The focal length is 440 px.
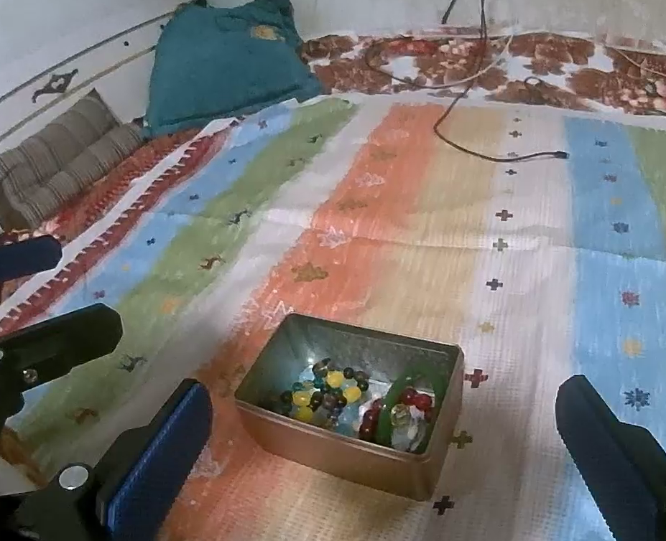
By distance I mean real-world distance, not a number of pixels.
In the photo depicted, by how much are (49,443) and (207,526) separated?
0.197 m

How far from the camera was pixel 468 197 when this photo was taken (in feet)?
1.745

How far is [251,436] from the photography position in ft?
1.099

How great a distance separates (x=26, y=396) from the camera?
15.48 inches

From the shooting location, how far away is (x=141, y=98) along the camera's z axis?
1075 millimetres

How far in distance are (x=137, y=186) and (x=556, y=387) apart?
2.399 feet

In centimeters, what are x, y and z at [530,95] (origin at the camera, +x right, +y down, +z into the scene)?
(38.0, -34.8, 75.7)

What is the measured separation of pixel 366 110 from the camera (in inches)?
31.18

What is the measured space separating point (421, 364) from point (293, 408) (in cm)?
10.8

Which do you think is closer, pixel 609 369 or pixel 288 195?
pixel 609 369

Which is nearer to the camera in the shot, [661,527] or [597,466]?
[661,527]

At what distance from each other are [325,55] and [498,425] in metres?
1.016

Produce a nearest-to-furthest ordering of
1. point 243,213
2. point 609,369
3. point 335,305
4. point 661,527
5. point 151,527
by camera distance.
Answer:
point 661,527 → point 151,527 → point 609,369 → point 335,305 → point 243,213

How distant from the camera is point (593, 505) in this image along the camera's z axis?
228mm

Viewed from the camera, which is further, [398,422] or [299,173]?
[299,173]

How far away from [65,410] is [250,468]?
219 mm

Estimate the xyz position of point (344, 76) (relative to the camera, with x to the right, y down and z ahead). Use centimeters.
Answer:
(1.8, -45.1, 96.0)

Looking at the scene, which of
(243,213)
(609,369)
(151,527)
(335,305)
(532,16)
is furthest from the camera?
(532,16)

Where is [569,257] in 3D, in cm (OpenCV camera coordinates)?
(24.2, -1.4, 40.9)

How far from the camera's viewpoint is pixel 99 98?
936 millimetres

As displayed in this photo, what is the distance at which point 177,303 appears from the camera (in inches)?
18.72

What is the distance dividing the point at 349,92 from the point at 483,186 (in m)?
0.464

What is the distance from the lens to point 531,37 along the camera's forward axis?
0.874 metres
